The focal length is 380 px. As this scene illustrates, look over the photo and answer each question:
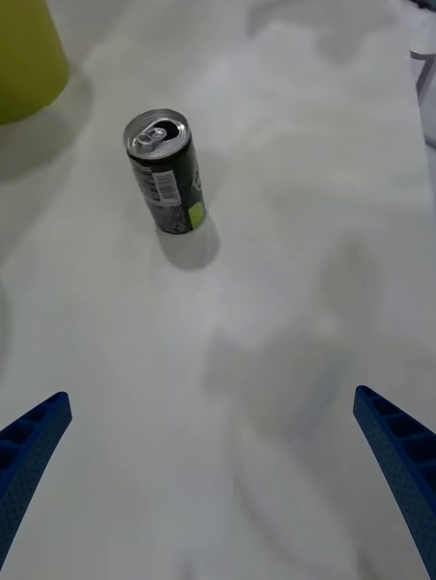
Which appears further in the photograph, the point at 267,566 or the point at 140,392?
the point at 140,392

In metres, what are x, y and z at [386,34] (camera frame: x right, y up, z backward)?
(0.212, 0.323, -0.478)

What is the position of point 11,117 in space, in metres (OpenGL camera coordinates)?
(-0.252, 0.211, -0.459)

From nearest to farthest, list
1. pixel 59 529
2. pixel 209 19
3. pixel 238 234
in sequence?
pixel 59 529 < pixel 238 234 < pixel 209 19

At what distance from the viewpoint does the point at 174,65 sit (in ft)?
1.592

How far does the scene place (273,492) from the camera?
27.0 cm

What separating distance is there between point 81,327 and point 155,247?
0.101 metres

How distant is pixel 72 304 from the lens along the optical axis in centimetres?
34.9

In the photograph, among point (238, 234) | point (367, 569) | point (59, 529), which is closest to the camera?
point (367, 569)

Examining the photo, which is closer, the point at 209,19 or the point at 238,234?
the point at 238,234

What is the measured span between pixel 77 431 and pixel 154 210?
0.197 meters

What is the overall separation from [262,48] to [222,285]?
0.340m

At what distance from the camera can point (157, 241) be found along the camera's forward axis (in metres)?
0.370

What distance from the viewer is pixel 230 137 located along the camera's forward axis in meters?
0.422

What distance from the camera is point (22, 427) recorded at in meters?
0.122

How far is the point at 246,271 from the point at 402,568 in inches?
9.60

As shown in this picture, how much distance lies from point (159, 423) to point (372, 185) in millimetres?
301

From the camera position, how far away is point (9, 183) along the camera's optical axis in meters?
0.421

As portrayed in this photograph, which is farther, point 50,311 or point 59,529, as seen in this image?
point 50,311

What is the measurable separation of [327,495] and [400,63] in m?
0.478

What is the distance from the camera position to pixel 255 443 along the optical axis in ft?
0.934

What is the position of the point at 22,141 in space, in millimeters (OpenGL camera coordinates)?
(-233, 177, -449)

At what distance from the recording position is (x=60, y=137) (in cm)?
44.6
